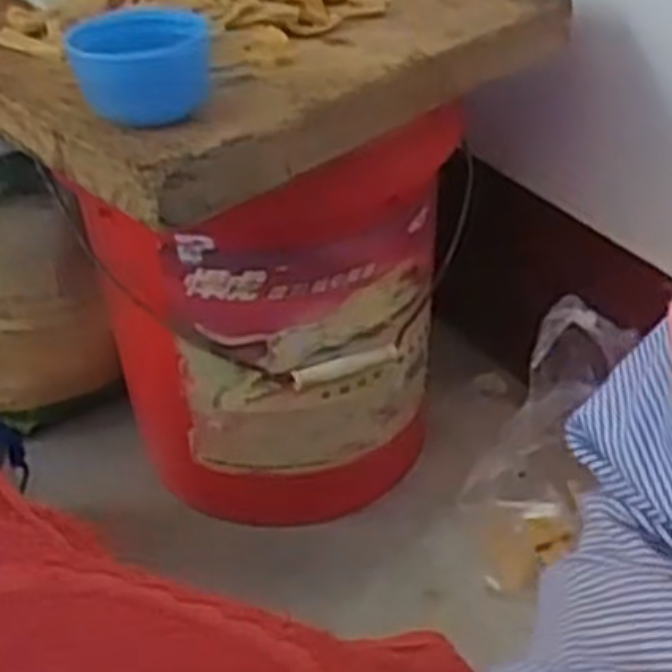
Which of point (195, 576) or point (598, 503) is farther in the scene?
point (195, 576)

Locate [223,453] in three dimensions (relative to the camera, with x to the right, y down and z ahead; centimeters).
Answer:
(-9.0, 9.4, 89.3)

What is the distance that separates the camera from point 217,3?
30.62 inches

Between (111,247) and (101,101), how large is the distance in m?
0.162

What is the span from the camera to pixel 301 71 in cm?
70.9

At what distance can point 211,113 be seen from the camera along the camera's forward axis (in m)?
0.657

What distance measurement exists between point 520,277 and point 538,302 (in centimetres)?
3.7

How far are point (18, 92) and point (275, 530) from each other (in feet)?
1.370

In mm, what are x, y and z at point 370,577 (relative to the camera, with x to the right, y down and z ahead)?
(28, 193, 882)

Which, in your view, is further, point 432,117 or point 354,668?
point 432,117

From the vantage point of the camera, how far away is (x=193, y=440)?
2.945 ft

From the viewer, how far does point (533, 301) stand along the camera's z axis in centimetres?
90.2

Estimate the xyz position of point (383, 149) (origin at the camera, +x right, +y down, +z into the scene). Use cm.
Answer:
(3.1, -12.0, 72.3)

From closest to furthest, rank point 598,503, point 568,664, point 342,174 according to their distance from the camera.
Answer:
point 568,664
point 598,503
point 342,174

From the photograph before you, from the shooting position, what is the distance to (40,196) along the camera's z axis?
968mm

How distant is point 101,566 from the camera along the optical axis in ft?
1.095

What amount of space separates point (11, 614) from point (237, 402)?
1.813 feet

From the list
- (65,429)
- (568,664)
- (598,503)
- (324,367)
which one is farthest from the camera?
(65,429)

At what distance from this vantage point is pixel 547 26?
2.589ft

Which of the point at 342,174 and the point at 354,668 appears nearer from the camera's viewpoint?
the point at 354,668

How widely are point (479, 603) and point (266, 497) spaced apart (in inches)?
7.76

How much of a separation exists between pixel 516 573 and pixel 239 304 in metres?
0.296

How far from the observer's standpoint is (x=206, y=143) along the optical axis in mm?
625
